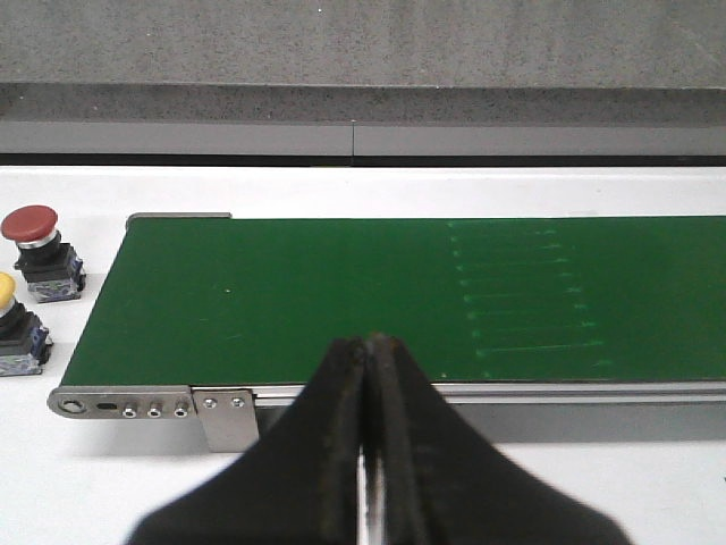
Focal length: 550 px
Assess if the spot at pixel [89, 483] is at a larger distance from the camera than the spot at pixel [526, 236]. No.
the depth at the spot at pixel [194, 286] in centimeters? 36.2 cm, roughly.
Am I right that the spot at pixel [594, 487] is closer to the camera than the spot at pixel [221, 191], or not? Yes.
